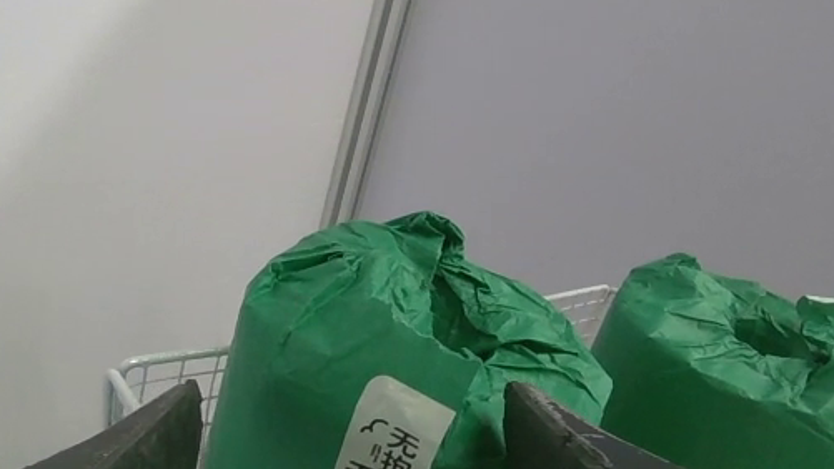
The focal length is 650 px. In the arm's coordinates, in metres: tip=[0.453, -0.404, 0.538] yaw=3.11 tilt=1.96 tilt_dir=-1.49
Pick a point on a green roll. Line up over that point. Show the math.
Green roll: at (748, 386)
Spot straight below the gripper: (348, 395)
Gap right in the picture ≈ 0.134 m
Gap up in the picture ≈ 0.054 m
Picture right, in the arm's axes = (cos(yaw), sin(yaw)) = (cos(3.11), sin(3.11)) = (-1.000, 0.032)
Picture up, in the arm's axes = (-sin(yaw), cos(yaw)) = (-0.032, -1.000)
Move = gap right × picture right + gap up × picture up = 0.134 × (-1.000, 0.032) + 0.054 × (-0.032, -1.000) = (-0.136, -0.050) m
New position = tip + move = (0.453, -0.404) + (-0.136, -0.050) = (0.317, -0.454) m
Distance to move = √((-0.136)² + (-0.050)²) = 0.145 m
Already lined up (within 0.02 m)? 0.145 ≥ 0.02, so no
